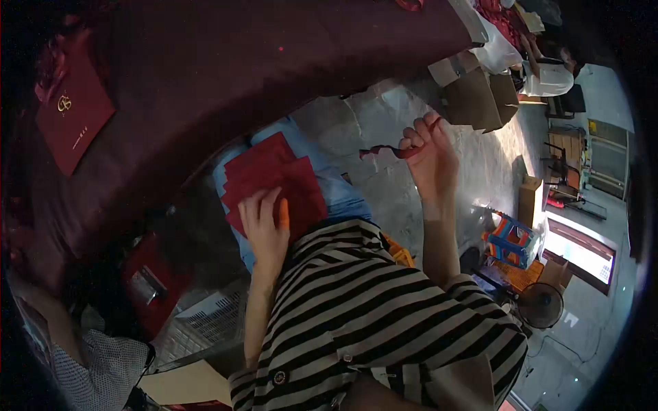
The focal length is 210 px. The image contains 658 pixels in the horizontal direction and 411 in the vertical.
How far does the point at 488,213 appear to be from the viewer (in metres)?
1.53

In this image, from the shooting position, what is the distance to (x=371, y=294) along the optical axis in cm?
24.0

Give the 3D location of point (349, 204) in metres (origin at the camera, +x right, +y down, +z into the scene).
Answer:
(0.060, -0.011, 0.467)

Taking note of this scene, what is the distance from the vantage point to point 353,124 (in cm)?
98.0

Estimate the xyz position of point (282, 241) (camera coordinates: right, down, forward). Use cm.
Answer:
(-6.6, 5.3, 34.3)

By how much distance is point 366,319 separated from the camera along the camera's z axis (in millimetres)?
209

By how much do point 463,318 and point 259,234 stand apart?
1.004ft

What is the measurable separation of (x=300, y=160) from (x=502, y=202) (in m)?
2.15

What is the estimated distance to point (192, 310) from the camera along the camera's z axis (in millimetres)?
1012

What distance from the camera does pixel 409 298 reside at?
21.9 centimetres

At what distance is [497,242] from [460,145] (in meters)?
1.13

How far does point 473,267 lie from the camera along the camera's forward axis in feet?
5.38

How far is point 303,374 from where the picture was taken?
0.18 m

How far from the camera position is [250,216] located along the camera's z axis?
32.2cm

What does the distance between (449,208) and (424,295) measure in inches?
5.52

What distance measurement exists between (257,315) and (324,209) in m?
0.25

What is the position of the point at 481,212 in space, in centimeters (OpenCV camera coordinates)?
(146.4, 2.7, 153.5)
